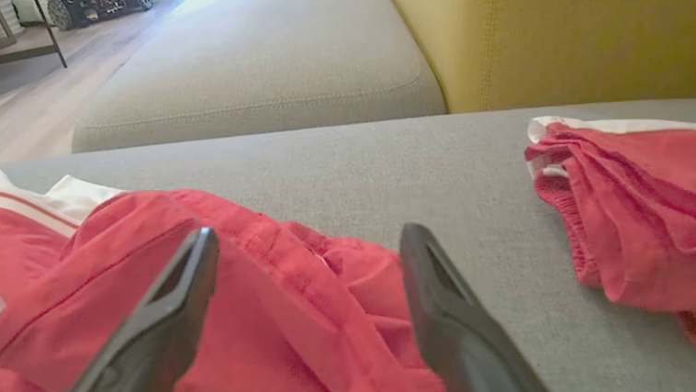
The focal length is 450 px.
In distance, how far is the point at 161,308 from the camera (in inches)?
3.10

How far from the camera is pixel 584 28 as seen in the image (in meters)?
0.525

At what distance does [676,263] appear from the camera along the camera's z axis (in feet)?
0.650

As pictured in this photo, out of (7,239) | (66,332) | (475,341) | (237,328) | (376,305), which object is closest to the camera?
(475,341)

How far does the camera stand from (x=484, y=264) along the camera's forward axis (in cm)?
26.4

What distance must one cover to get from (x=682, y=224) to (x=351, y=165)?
0.222 metres

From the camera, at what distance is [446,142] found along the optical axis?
394mm

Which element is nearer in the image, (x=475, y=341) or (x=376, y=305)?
(x=475, y=341)

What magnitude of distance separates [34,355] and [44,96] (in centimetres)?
206.6

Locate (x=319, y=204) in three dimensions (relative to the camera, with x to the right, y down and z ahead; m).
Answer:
(-0.021, 0.006, 0.324)

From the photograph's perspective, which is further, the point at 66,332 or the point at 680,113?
the point at 680,113

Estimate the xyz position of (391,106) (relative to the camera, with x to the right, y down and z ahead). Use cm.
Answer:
(5.9, -12.3, 63.0)

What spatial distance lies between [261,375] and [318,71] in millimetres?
537

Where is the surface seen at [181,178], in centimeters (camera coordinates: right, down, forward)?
(-14.3, -1.5, 37.7)

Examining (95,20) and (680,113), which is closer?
(680,113)

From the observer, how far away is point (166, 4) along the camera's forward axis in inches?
123.35

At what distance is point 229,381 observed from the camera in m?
0.164

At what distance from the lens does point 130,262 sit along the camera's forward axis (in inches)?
6.45

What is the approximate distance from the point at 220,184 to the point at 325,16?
0.602m

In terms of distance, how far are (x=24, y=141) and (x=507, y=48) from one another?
5.087 feet

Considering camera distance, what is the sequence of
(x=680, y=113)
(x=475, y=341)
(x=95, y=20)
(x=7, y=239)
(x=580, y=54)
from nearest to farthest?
(x=475, y=341) → (x=7, y=239) → (x=680, y=113) → (x=580, y=54) → (x=95, y=20)

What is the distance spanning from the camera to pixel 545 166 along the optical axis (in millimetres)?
286

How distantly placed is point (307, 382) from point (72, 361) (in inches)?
3.52
